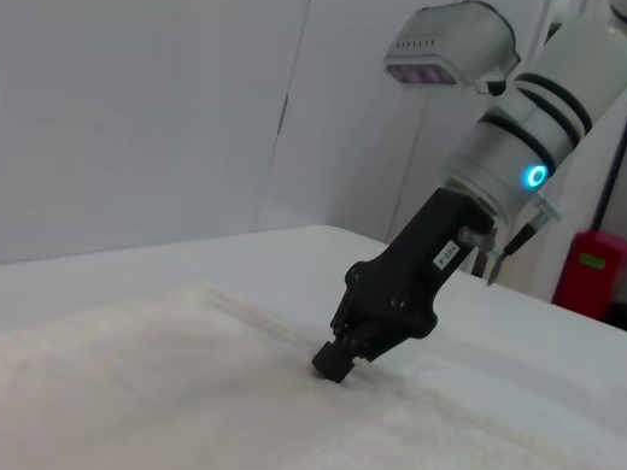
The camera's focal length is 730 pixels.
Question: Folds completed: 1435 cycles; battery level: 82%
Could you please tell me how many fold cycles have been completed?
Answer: 1435 cycles

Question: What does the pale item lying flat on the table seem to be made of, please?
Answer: Soft fabric

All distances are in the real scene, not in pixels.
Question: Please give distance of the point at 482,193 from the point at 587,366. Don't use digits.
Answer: twenty-nine centimetres

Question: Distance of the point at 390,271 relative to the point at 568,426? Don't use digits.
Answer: eighteen centimetres

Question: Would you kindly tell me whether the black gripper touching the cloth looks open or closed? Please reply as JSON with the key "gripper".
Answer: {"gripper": "closed"}

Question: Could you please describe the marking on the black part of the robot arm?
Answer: A small pale label with dark markings

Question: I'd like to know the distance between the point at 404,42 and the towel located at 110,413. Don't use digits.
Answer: twenty-seven centimetres

